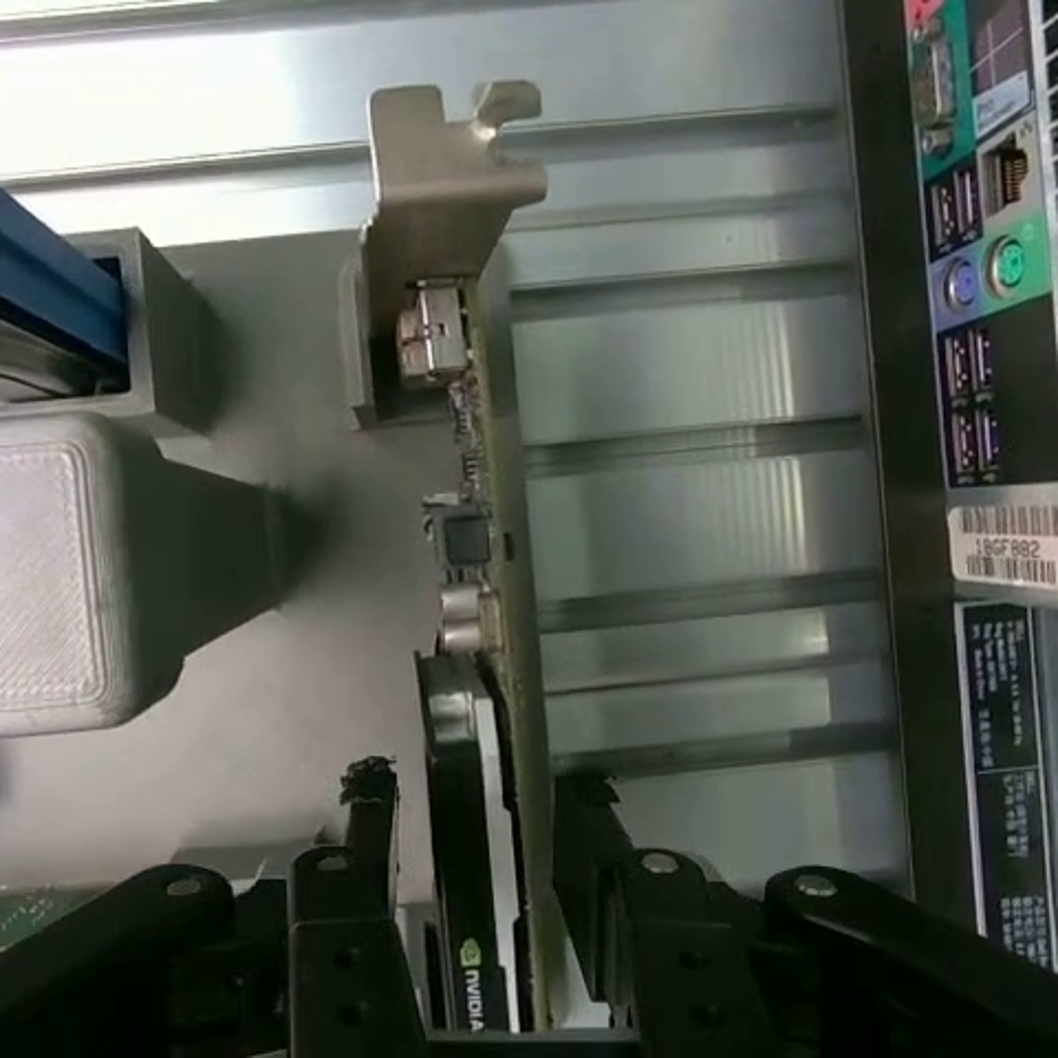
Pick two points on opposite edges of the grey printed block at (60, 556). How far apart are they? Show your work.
Actual size ≈ 2.8 cm
Edges: (47, 414), (78, 730)
Apparent size = √((78 - 47)² + (730 - 414)²) = 318 px
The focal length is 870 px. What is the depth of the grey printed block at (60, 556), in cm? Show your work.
Depth = focal length × actual size / apparent size = 870 × 2.8 / 318 = 7.7 cm
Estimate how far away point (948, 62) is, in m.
0.187
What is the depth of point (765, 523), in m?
0.220
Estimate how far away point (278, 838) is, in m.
0.217
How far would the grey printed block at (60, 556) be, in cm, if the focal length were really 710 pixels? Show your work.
Depth = focal length × actual size / apparent size = 710 × 2.8 / 318 = 6.3 cm
